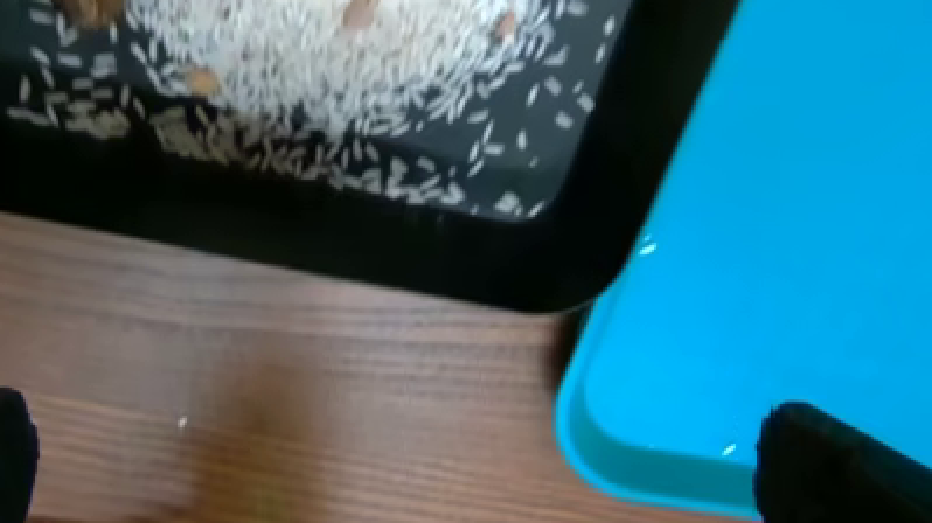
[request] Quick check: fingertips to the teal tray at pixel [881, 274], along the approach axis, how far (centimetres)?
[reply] Approximately 15.8 centimetres.
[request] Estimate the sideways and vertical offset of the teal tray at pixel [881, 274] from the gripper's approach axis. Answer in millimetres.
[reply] 176 millimetres to the right and 85 millimetres down.
